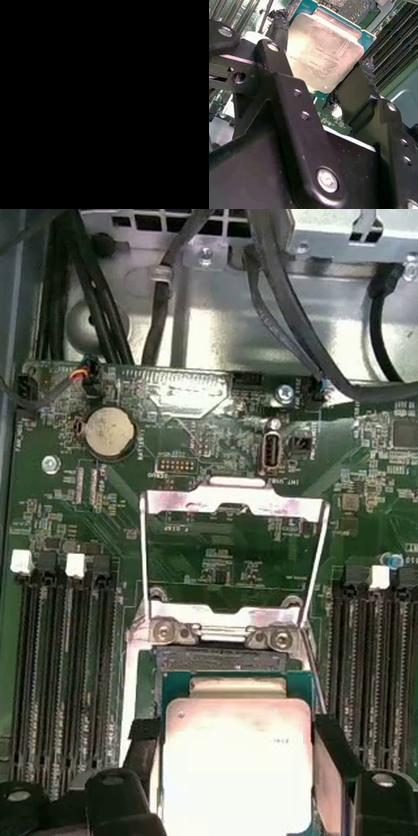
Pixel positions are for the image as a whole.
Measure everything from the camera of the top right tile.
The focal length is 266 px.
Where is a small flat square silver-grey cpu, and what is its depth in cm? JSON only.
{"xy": [324, 49], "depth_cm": 14.3}
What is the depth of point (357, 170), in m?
0.079
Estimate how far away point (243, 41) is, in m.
0.115
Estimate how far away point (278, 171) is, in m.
0.065
